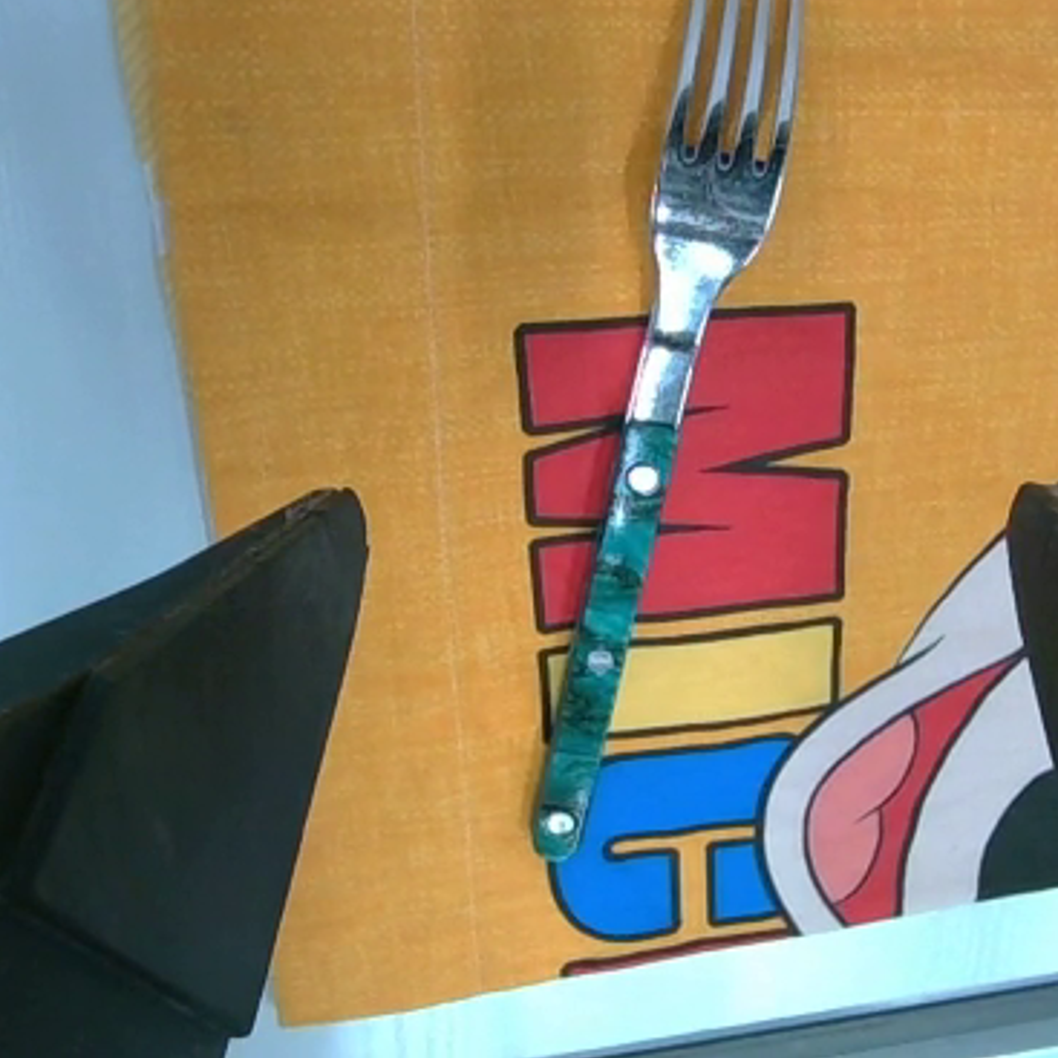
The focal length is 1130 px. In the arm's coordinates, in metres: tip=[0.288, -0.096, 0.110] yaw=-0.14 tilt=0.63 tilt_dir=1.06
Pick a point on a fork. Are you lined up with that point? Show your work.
Fork: at (722, 180)
Where the gripper would land if it went straight down: (575, 340)
Offset right in the picture ≈ 0.029 m
Offset up in the picture ≈ 0.033 m
Picture right, in the arm's axes = (cos(yaw), sin(yaw)) = (cos(-0.14), sin(-0.14)) = (0.990, -0.140)
Picture up, in the arm's axes = (-sin(yaw), cos(yaw)) = (0.140, 0.990)
Move = offset right × picture right + offset up × picture up = 0.029 × (0.990, -0.140) + 0.033 × (0.140, 0.990) = (0.033, 0.029) m
Target = tip + move = (0.288, -0.096) + (0.033, 0.029) = (0.321, -0.067) m
Distance to move = √(0.033² + 0.029²) = 0.044 m
Lined up (within 0.02 m)? 0.044 ≥ 0.02, so no
